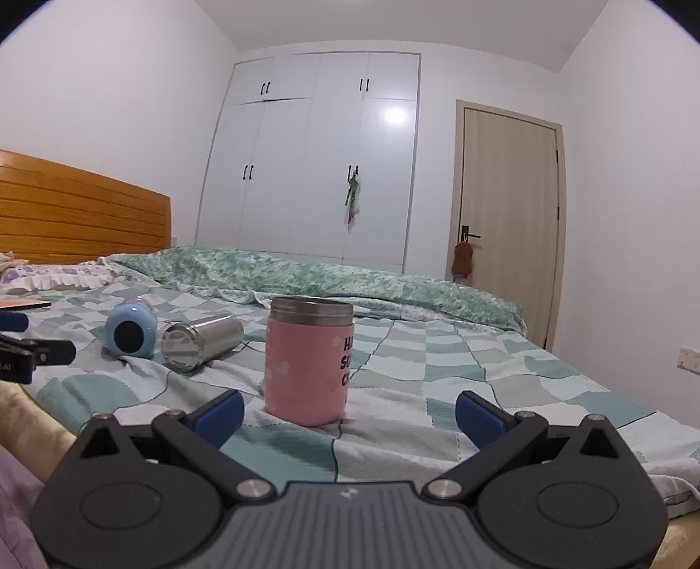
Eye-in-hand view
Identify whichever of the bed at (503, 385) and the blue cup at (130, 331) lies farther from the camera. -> The bed
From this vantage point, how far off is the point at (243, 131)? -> 2.3 m
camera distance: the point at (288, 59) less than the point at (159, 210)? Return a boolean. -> False
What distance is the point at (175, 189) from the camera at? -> 2.1 m
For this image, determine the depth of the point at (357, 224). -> 2.3 m
